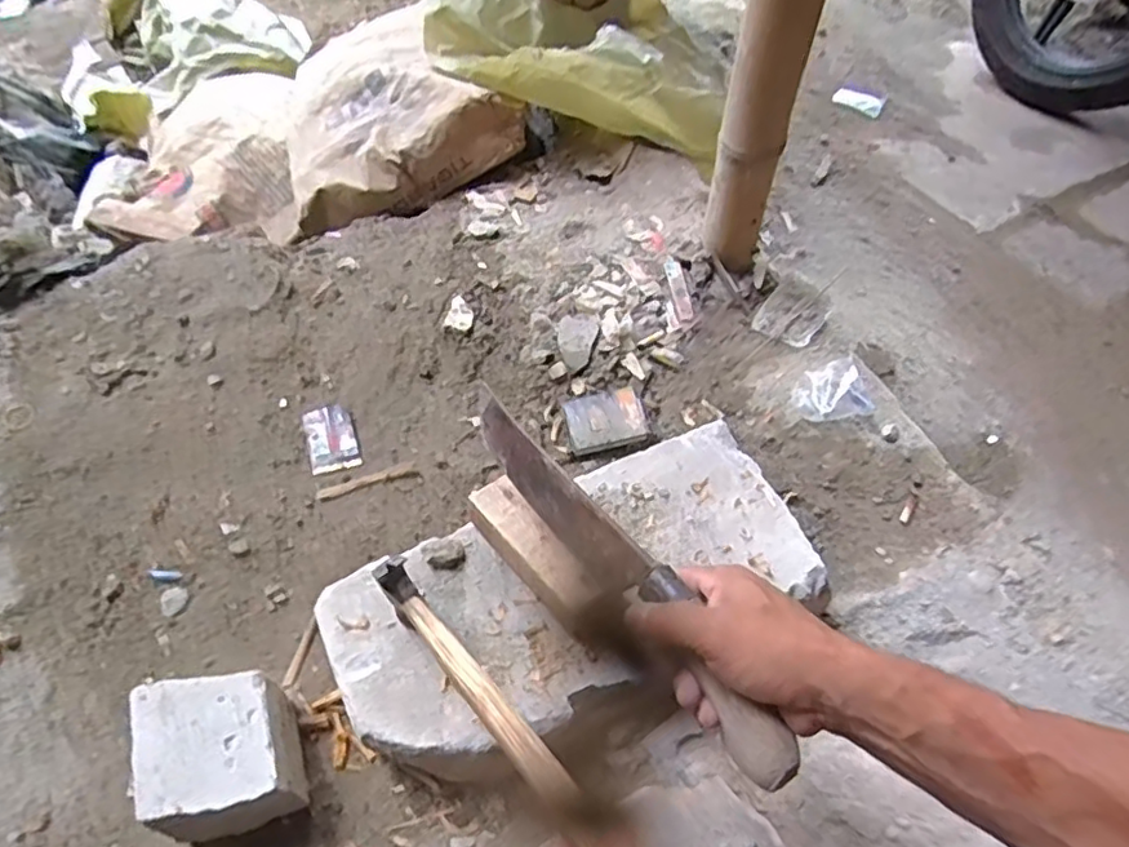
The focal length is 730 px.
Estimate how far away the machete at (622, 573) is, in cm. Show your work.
Edge pixels: (480, 386), (793, 777)
Physical size ≈ 35.0 cm
Apparent size = √((793 − 480)² + (777 − 386)²) = 501 px
Depth = focal length × physical size / apparent size = 730 × 35.0 / 501 = 51.0 cm
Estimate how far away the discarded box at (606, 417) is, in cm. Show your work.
Edge pixels: (567, 429), (645, 412)
Physical size ≈ 9.1 cm
Apparent size = √((645 − 567)² + (429 − 412)²) = 80 px
Depth = focal length × physical size / apparent size = 730 × 9.1 / 80 = 83.0 cm
